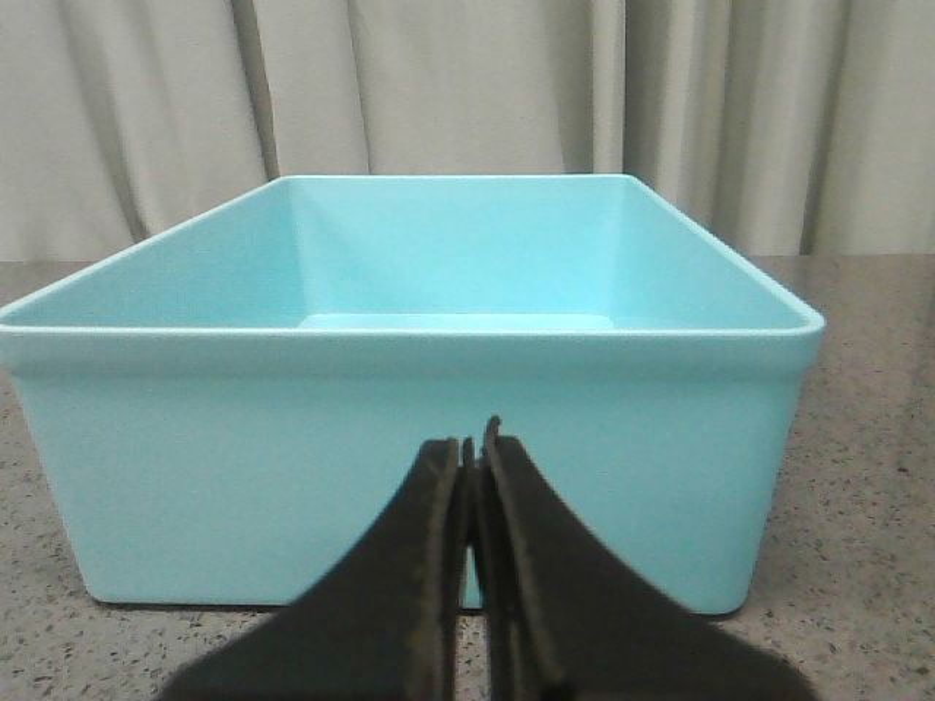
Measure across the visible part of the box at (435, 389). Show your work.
True size ≈ 21.9 cm
Edges: (15, 382), (796, 396)
Apparent size = √((796 - 15)² + (396 - 382)²) = 781 px
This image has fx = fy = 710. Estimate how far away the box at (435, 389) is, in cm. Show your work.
Distance from the camera = focal length × true size / apparent size = 710 × 21.9 / 781 = 19.9 cm
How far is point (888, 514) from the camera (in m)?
0.282
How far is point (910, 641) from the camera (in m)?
0.219
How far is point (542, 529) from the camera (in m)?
0.085
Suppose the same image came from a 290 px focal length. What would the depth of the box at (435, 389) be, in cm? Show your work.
Distance from the camera = focal length × true size / apparent size = 290 × 21.9 / 781 = 8.1 cm
